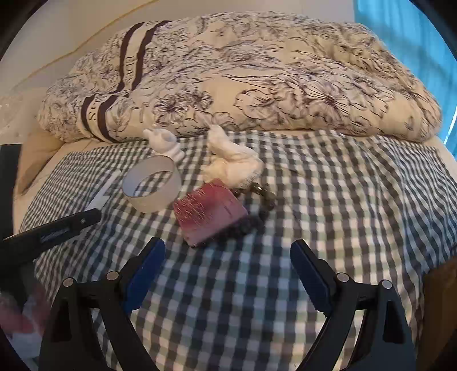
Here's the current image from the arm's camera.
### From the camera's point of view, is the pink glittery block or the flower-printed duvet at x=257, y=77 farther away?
flower-printed duvet

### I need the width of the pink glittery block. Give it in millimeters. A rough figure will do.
67

